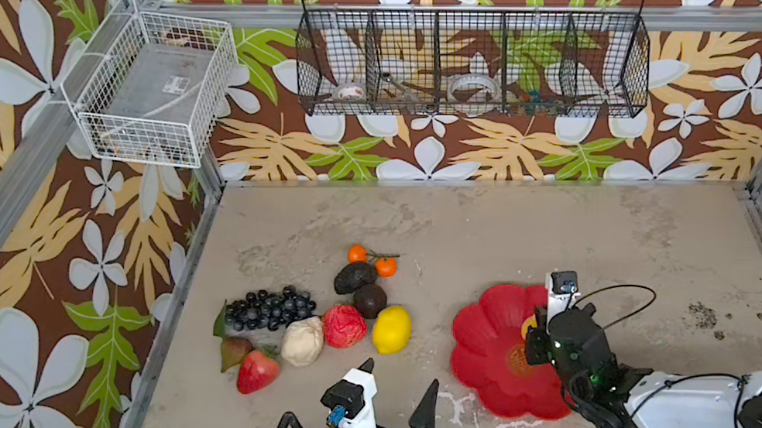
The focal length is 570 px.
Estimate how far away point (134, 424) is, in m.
0.941
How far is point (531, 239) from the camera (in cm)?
114.0
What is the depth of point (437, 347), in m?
0.975
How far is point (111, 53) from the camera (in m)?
0.837
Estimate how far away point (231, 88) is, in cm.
107.6
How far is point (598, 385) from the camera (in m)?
0.713
